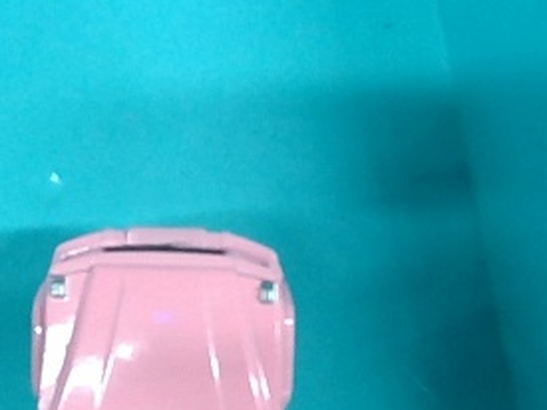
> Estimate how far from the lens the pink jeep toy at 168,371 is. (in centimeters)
14.2
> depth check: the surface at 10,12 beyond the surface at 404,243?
No.
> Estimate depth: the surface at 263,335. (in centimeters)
14.7
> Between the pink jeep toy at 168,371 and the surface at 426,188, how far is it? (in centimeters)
10.2
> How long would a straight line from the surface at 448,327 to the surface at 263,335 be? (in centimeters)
9.8
